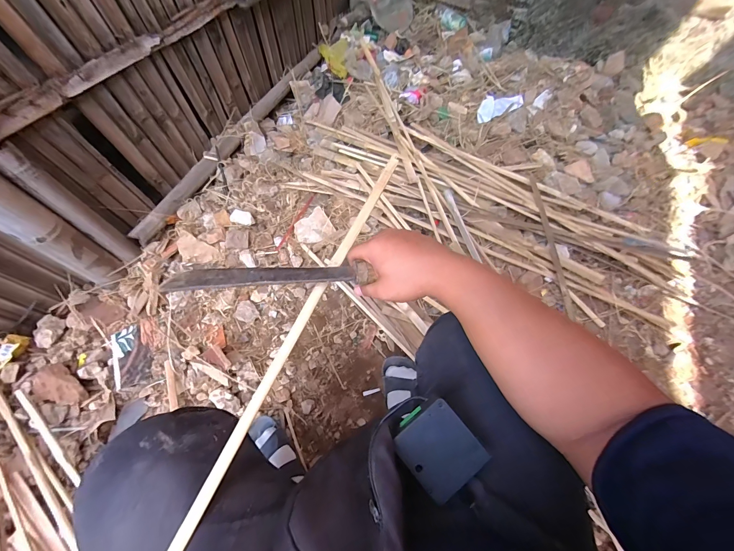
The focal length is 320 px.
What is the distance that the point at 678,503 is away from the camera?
231 mm

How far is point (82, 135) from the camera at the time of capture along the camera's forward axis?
2.188ft

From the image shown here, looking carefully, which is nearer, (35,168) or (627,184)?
(35,168)

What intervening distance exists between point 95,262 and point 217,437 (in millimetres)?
620

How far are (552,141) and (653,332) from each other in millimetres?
664

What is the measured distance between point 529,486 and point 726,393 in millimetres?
825

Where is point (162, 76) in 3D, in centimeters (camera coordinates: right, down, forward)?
(-48.9, -47.6, 76.7)

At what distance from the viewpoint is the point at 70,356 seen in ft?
2.333

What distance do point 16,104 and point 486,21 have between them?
5.017 ft

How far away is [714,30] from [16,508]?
2.308 m

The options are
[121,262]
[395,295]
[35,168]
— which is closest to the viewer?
[395,295]

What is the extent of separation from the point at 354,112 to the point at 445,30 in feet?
2.016

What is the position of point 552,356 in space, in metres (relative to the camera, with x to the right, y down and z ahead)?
(0.172, 0.075, 0.298)

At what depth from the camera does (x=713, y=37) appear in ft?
3.712

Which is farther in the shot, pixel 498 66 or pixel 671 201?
pixel 498 66

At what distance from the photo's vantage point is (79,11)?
1.959 ft

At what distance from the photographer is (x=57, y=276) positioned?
2.417 feet

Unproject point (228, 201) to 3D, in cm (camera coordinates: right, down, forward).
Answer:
(-39.0, -20.8, 90.0)

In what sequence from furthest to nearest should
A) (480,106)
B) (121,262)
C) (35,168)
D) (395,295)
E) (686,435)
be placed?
(480,106) > (121,262) > (35,168) > (395,295) > (686,435)

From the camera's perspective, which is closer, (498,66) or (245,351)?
(245,351)

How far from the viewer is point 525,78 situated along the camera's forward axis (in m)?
1.244

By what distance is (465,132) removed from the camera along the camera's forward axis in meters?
1.060

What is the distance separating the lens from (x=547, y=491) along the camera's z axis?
1.026 feet
